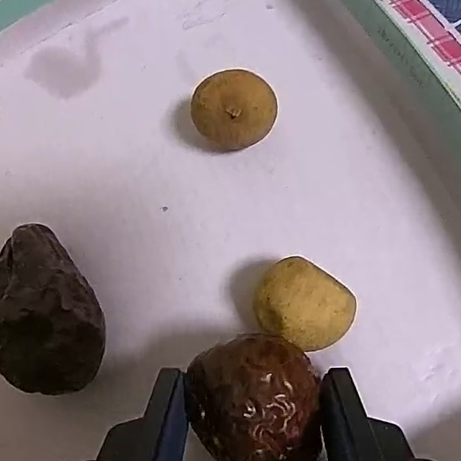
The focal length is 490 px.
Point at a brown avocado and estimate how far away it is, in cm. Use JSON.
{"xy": [261, 427], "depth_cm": 9.7}
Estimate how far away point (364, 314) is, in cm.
13.6
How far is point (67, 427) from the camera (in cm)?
14.0
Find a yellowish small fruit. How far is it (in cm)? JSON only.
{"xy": [305, 304], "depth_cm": 11.8}
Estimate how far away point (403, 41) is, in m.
0.131
